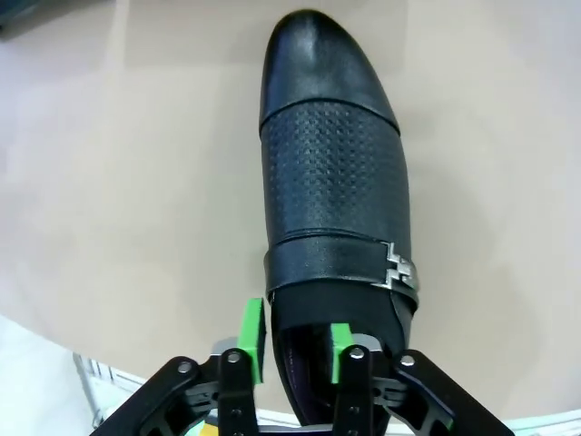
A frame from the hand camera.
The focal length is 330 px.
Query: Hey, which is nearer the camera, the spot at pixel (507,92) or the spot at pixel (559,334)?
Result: spot at pixel (507,92)
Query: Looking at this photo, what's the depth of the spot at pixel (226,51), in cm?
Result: 21.4
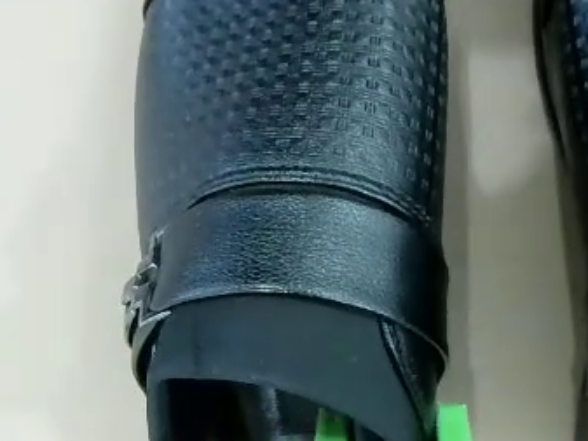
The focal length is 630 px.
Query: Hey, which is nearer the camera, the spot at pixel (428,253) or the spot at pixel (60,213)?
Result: spot at pixel (428,253)
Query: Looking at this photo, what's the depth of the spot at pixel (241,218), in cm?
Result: 12.4
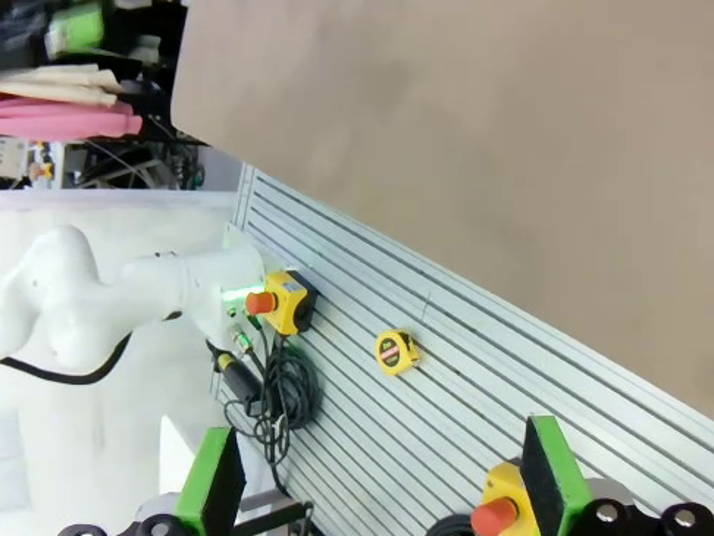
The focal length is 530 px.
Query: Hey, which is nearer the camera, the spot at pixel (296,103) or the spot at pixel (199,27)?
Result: spot at pixel (296,103)
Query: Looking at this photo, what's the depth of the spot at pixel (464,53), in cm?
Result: 44.3
